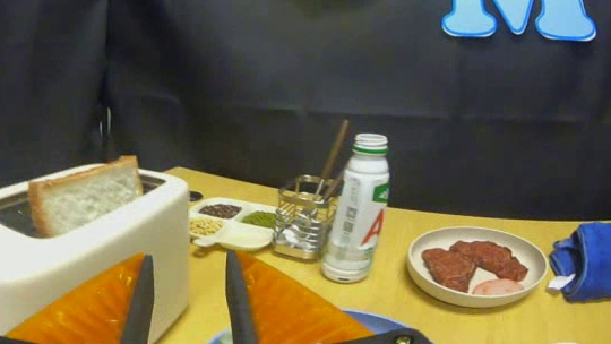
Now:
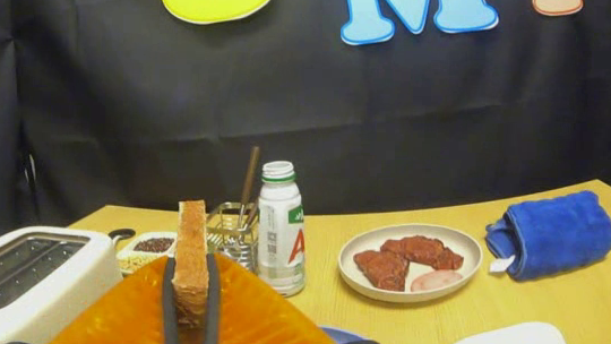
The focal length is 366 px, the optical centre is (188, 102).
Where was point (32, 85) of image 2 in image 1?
[122, 40]
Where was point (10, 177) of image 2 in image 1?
[85, 126]
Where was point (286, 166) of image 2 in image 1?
[380, 139]
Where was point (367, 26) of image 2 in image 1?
[469, 19]
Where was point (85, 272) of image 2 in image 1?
[153, 213]
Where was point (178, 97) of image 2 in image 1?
[271, 66]
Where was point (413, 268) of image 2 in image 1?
[479, 273]
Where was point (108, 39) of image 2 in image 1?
[206, 1]
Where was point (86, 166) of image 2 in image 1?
[164, 124]
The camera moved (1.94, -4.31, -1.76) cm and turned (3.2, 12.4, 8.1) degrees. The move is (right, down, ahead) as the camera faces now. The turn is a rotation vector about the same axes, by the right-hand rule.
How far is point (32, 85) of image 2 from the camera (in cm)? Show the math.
Match in image 1: (122, 40)
Lens distortion: too large to triangulate
Depth ≈ 90.8 cm
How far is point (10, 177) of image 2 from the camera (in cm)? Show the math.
Match in image 1: (85, 126)
Lens distortion: too large to triangulate
Depth ≈ 87.1 cm
